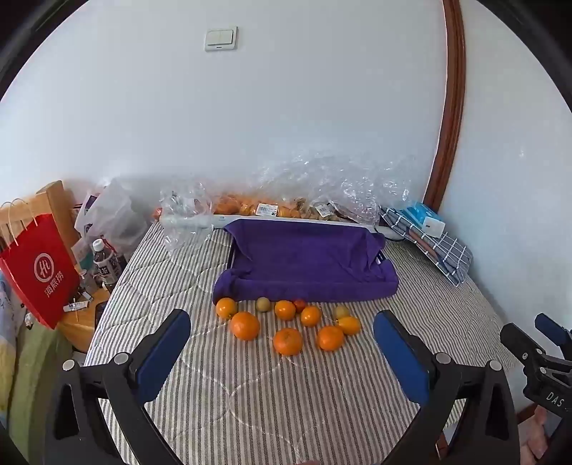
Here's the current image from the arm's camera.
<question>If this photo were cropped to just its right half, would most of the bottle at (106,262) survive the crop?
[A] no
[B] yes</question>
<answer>A</answer>
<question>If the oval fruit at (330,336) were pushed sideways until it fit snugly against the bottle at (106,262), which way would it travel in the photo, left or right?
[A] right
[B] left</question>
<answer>B</answer>
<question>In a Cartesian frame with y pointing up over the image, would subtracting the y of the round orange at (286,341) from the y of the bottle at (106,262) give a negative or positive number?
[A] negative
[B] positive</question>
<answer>B</answer>
